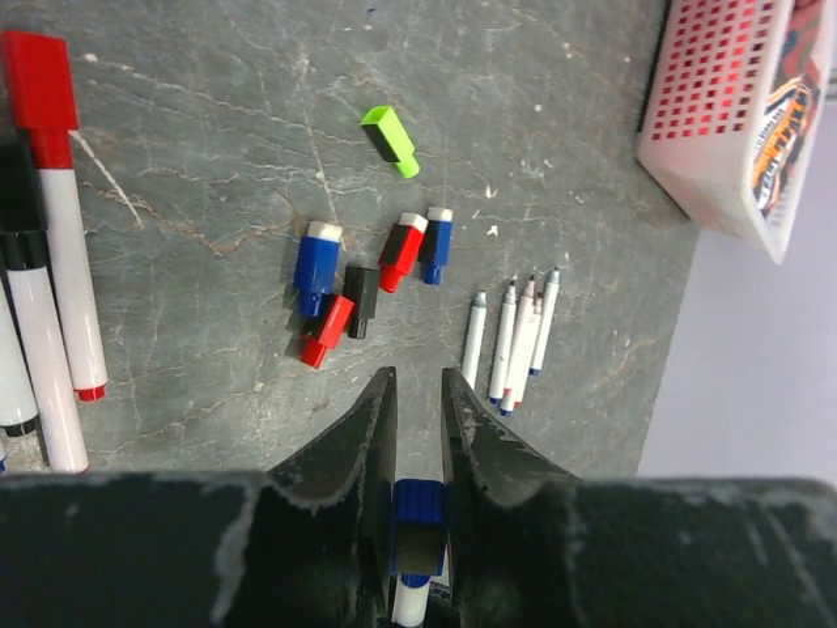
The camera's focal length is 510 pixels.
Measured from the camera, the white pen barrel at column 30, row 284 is 142 mm away.
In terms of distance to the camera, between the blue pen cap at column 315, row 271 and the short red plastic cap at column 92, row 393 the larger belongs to the blue pen cap.
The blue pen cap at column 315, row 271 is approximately 16 mm in width.
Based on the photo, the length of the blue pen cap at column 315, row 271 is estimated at 40 mm.
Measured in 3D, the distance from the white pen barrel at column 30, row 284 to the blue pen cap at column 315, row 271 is 97 mm.
